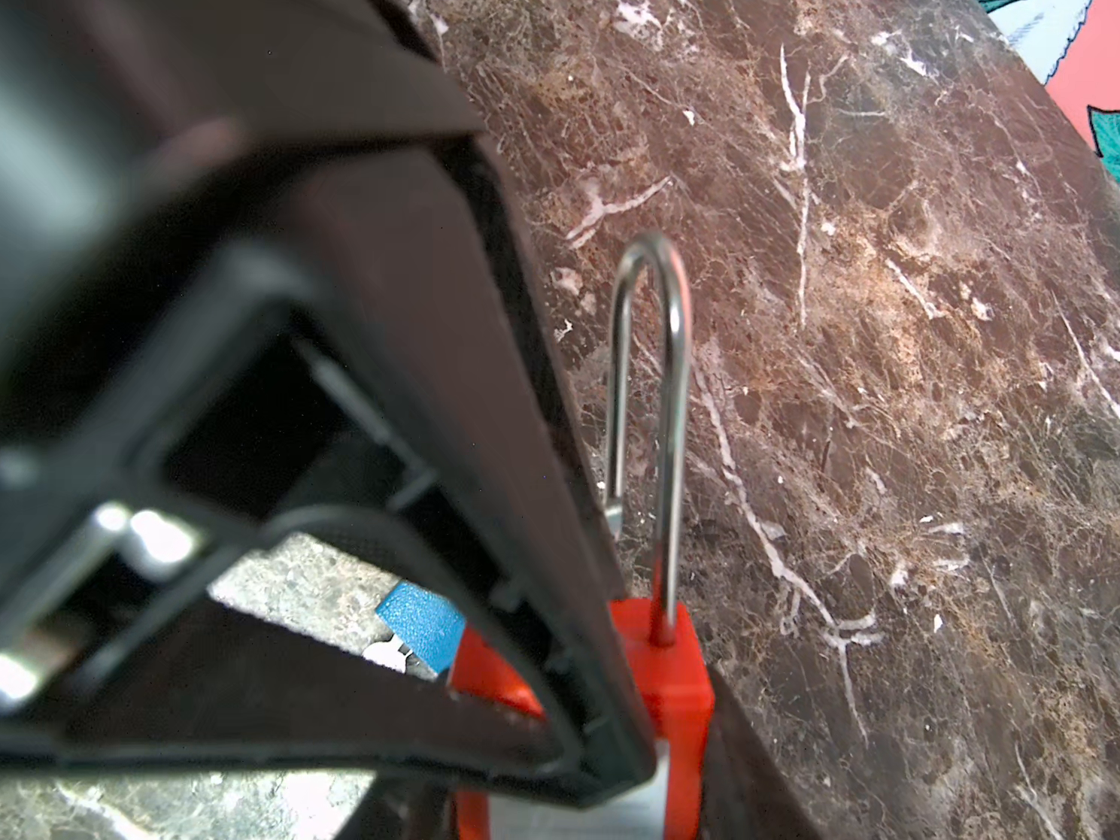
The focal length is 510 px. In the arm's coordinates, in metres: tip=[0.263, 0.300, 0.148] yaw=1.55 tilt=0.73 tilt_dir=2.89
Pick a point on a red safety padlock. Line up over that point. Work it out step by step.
Red safety padlock: pixel (655, 810)
Where the gripper would land: (566, 695)
Offset right in the picture ≈ 0.010 m
Offset up in the picture ≈ -0.012 m
Picture right, in the arm's axes = (cos(yaw), sin(yaw)) = (cos(1.55), sin(1.55)) = (0.021, 1.000)
Picture up, in the arm's axes = (-sin(yaw), cos(yaw)) = (-1.000, 0.021)
Move = offset right × picture right + offset up × picture up = 0.010 × (0.021, 1.000) + (-0.012) × (-1.000, 0.021) = (0.012, 0.010) m
New position = tip + move = (0.263, 0.300) + (0.012, 0.010) = (0.275, 0.310) m
Length of the move = √(0.012² + 0.010²) = 0.016 m
Lined up before the move (within 0.02 m)? 0.016 < 0.02, so yes
